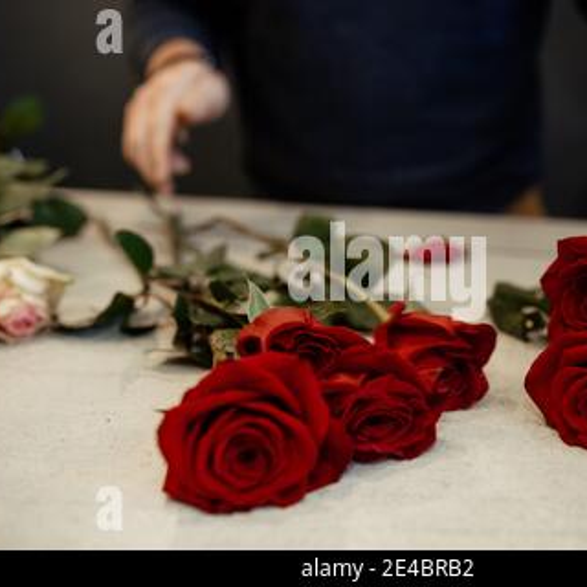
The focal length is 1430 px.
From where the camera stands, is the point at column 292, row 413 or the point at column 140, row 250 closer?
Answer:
The closer one is the point at column 292, row 413.
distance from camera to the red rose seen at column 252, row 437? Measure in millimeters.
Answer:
Estimated at 585 millimeters.
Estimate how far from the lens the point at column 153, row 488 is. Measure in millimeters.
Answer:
Maybe 618 millimeters.
